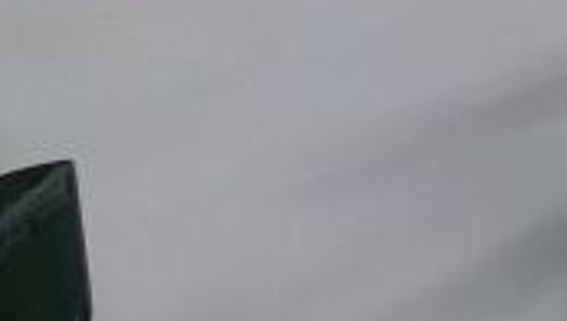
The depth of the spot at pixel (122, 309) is 26.9 cm.
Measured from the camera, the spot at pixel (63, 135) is 32.6 cm away.
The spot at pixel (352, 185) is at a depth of 32.4 cm.
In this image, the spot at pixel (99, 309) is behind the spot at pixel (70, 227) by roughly 18.3 cm.
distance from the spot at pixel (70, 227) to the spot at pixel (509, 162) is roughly 29.5 cm
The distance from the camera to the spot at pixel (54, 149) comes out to 32.0 cm.
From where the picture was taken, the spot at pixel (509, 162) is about 34.6 cm away.
